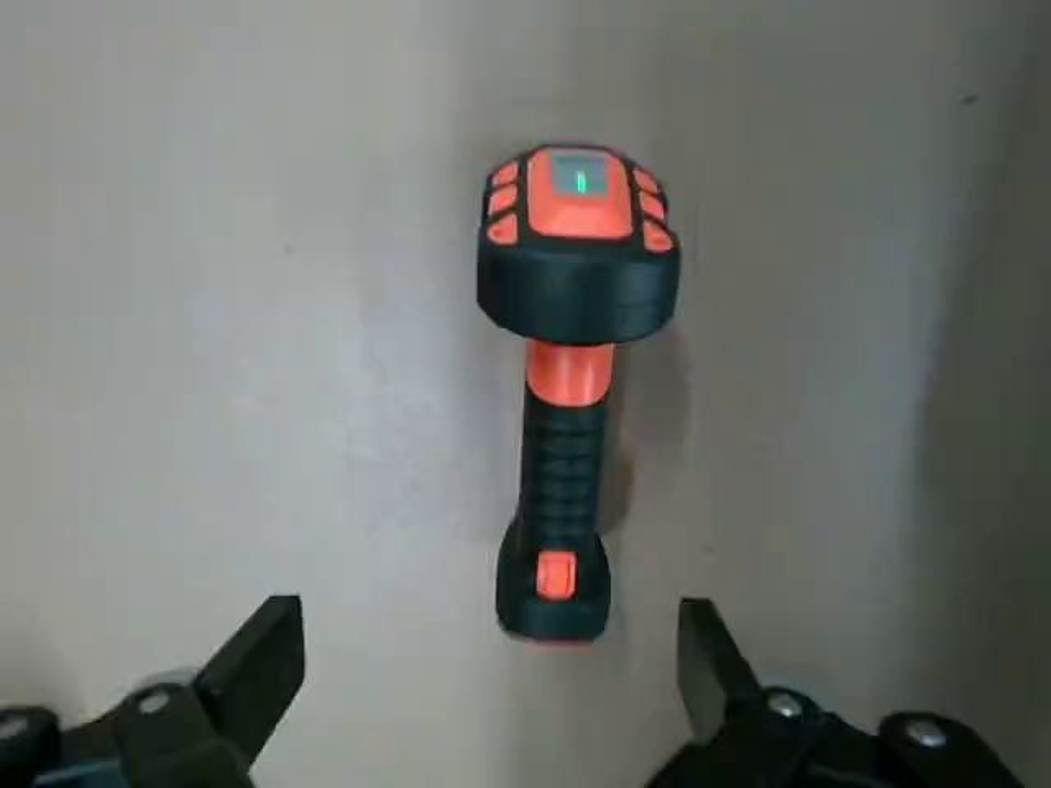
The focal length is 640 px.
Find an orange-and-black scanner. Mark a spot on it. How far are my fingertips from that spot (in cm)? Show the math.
Where the fingertips would meet: pixel (494, 609), depth ≈ 15.6 cm
Orange-and-black scanner: pixel (578, 245), depth ≈ 21.5 cm
Ahead = object depth − fingertip depth = 21.5 − 15.6 = 5.9 cm
Right of the fingertips ≈ 2.5 cm
Down from the fingertips ≈ -10.4 cm
Straight-line distance = √(ahead² + right² + down²) = √(5.9² + 2.5² + (-10.4)²) = 12.2 cm
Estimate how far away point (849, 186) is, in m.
0.29
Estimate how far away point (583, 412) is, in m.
0.25
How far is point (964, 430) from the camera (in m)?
0.32
